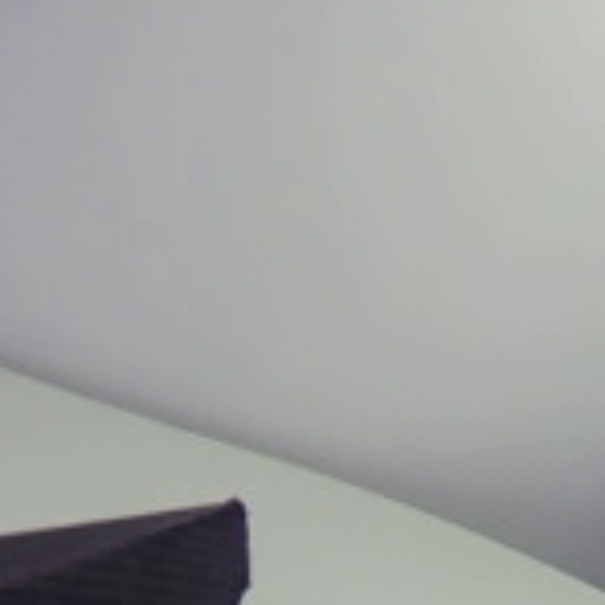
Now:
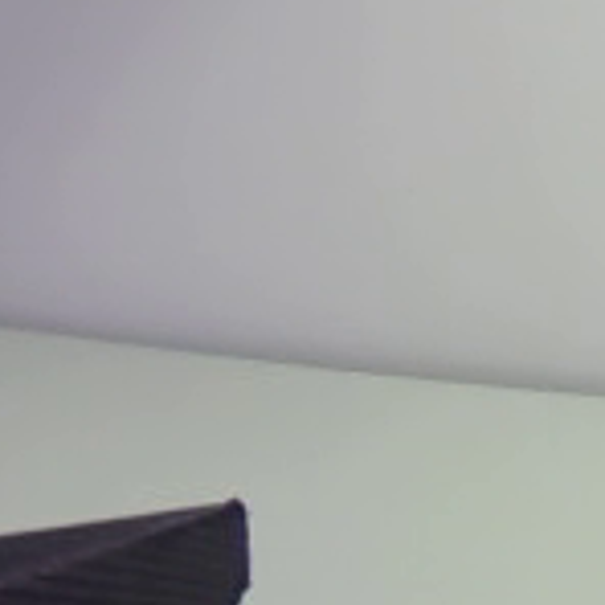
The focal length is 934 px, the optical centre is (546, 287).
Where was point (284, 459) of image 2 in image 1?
out of view
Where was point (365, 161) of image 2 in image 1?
[83, 174]
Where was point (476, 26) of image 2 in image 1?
[220, 70]
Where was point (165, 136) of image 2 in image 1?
out of view
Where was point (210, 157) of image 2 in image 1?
out of view
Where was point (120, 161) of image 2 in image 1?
out of view
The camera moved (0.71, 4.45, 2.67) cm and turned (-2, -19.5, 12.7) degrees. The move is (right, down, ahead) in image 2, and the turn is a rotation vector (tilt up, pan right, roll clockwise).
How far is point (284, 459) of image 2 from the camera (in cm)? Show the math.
In image 1: out of view, so can't triangulate
Estimated depth: about 58.4 cm
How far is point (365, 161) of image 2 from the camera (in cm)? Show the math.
In image 1: (83, 174)
Lens distortion: too large to triangulate
Estimated depth: about 76.4 cm
